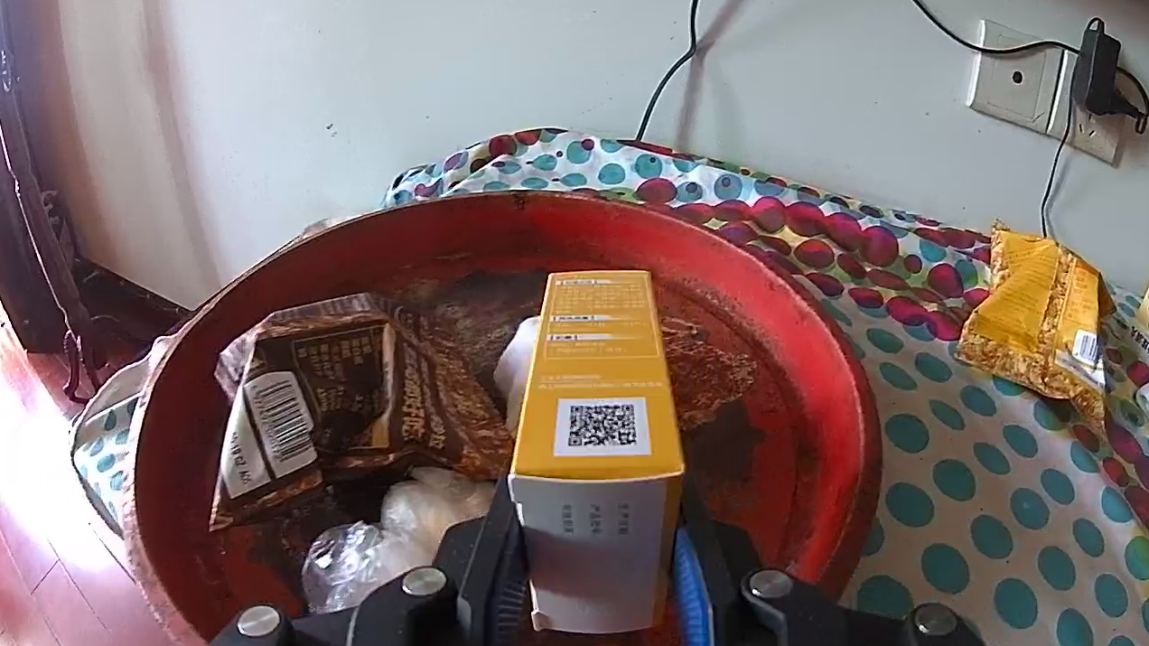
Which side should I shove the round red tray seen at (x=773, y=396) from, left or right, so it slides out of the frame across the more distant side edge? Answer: right
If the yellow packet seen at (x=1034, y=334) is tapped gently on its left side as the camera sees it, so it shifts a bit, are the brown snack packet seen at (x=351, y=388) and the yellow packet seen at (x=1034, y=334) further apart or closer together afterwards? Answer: further apart
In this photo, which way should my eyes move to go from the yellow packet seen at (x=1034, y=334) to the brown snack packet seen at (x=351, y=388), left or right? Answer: left
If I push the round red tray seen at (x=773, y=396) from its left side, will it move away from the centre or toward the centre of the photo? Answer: away from the centre
